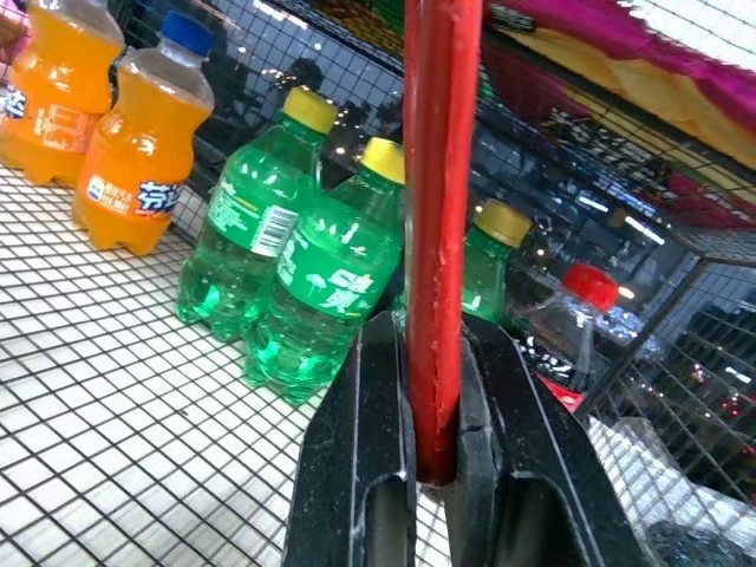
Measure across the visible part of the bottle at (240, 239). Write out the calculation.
Real size ≈ 15.5 cm
Edge pixels: (199, 319), (316, 96)
Size in the image = √((316 - 199)² + (319 - 96)²) = 252 px
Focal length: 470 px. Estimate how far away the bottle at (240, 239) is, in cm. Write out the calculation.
Depth = focal length · real size / size in the image = 470 · 15.5 / 252 = 28.9 cm
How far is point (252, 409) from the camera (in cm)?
26.4
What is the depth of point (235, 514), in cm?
19.9
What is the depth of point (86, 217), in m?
0.31
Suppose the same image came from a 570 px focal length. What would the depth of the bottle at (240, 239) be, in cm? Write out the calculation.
Depth = focal length · real size / size in the image = 570 · 15.5 / 252 = 35.1 cm
